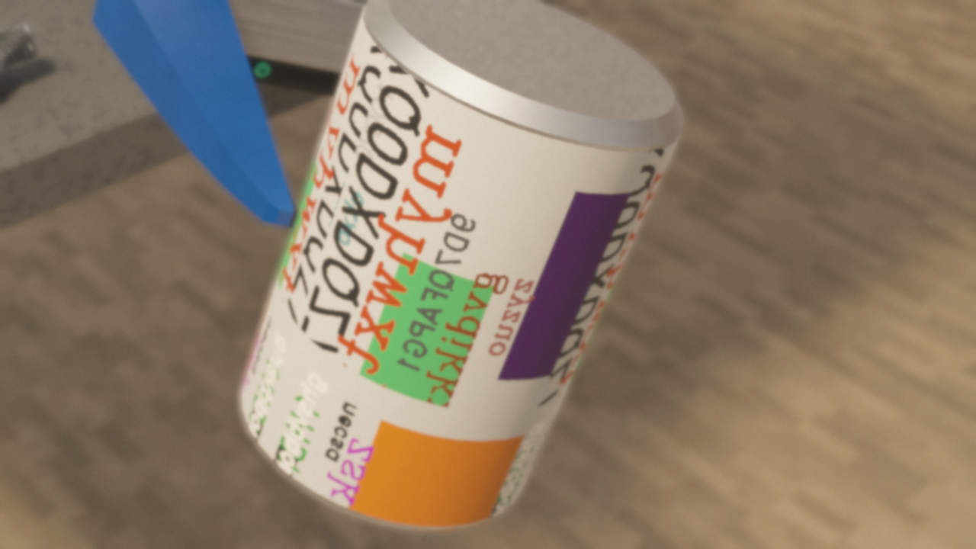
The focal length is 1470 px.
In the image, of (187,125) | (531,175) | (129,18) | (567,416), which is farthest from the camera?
(567,416)

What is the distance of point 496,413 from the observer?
1.066 ft

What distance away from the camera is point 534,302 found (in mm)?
310

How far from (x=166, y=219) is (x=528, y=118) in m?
1.765

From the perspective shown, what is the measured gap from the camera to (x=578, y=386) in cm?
172.8

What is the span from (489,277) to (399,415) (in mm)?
40

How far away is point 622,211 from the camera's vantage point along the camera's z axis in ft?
1.014

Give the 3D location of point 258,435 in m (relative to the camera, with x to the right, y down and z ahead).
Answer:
(-0.053, 0.037, 0.342)

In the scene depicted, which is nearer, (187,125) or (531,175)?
(531,175)

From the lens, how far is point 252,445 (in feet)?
5.397

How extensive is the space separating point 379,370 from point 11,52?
383 millimetres

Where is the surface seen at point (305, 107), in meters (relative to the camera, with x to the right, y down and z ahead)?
(-0.277, -0.254, 2.236)

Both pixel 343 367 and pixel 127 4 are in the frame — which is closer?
pixel 343 367

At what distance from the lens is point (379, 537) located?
5.037 ft

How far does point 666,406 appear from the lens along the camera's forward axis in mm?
1700

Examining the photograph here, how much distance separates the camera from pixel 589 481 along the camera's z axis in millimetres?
1603

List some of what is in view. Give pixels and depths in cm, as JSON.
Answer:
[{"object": "can", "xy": [454, 255], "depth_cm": 30.2}]

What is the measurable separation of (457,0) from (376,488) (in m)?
0.110
